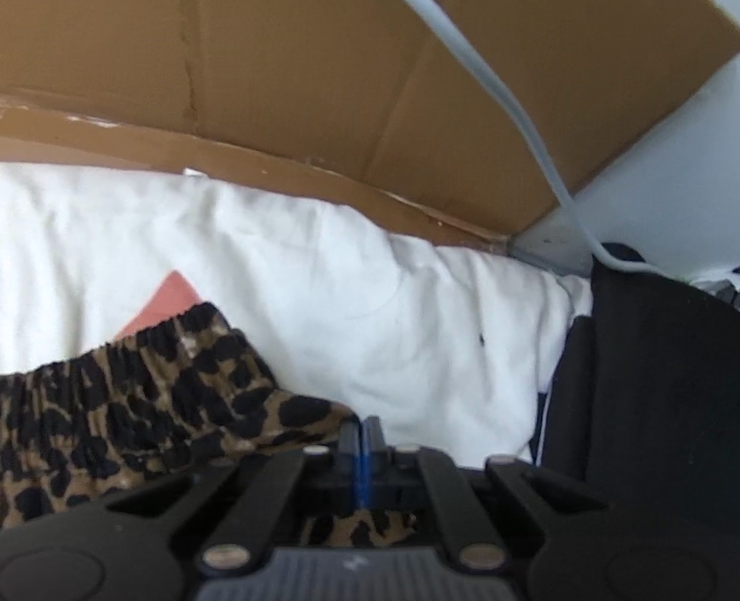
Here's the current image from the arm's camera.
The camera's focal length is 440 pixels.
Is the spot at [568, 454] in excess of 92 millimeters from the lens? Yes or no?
yes
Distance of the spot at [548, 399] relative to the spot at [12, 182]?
It's about 36.4 centimeters.
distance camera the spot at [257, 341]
Close to 21.9 centimeters.
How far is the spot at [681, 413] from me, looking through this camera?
Somewhere near 24.0 centimeters.
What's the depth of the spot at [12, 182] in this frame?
It's about 20.7 centimeters away.
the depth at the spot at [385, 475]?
The camera is 9.8 centimeters from the spot at [385, 475].
